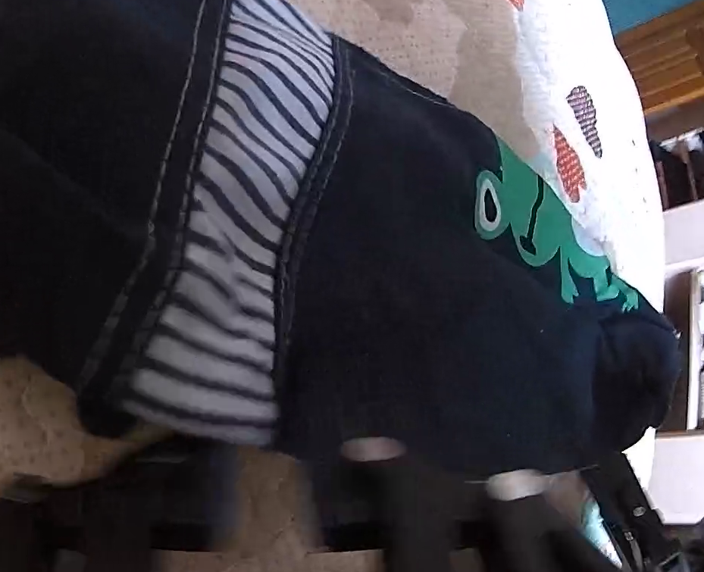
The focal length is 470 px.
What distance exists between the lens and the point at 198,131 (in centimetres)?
8.7

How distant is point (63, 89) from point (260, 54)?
5.1 centimetres

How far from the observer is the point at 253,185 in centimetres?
9.9

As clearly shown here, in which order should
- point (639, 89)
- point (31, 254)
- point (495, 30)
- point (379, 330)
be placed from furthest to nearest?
point (639, 89), point (495, 30), point (379, 330), point (31, 254)

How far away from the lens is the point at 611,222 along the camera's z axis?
385mm

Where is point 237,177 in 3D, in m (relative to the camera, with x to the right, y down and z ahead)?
(-0.024, -0.023, 0.095)

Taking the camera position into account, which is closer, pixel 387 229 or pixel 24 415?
pixel 24 415

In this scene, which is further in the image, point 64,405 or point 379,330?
point 379,330

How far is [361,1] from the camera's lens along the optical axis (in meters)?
0.20

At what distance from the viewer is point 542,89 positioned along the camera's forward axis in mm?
331

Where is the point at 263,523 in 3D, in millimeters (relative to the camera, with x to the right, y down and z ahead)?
(-27, 82, 143)

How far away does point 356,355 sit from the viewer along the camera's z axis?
0.14 meters

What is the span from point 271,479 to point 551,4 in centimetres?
52.4

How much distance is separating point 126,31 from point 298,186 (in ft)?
0.18

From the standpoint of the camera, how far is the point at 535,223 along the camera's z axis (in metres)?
0.24

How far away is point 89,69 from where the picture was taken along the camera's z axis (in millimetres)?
70

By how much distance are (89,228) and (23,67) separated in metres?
0.03
